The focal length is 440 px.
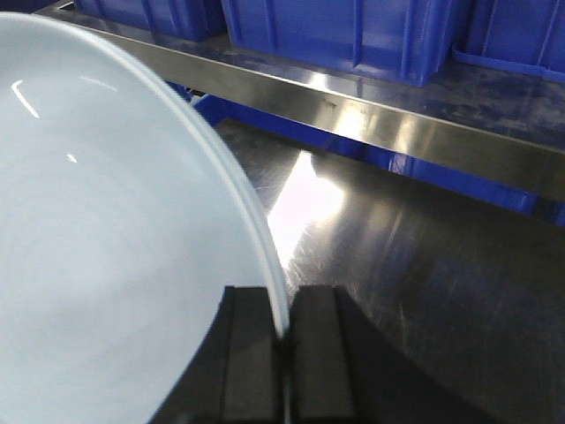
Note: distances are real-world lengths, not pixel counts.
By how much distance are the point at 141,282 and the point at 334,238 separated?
37.6 cm

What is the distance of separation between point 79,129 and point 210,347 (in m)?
0.085

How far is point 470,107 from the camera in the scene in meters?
0.502

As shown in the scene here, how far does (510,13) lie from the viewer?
21.19 inches

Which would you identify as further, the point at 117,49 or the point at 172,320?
the point at 172,320

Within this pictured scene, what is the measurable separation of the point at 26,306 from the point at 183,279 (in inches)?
2.54

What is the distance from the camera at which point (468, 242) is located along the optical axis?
48.1 centimetres

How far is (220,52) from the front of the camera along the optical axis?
659 mm

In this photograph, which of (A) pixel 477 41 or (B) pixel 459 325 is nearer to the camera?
(B) pixel 459 325

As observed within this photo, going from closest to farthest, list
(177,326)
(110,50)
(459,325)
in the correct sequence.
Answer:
(110,50)
(177,326)
(459,325)

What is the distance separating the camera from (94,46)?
0.115m

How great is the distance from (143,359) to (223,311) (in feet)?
0.211

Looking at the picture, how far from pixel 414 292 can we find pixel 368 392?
1.284 feet

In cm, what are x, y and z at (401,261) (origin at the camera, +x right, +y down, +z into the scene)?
(12.8, 6.8, 47.0)

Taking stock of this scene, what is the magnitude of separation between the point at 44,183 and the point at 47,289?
3.9 centimetres

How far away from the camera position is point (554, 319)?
401 mm

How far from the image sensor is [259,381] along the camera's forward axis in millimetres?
78

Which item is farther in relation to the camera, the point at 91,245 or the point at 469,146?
the point at 469,146

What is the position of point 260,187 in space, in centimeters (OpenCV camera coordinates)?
(-2.9, -1.5, 58.5)

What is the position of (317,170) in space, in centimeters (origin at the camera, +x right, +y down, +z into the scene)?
(4.8, -3.9, 60.3)

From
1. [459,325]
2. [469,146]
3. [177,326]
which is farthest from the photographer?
[469,146]

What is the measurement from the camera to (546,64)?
549 mm

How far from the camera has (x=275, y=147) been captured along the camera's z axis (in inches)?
26.03
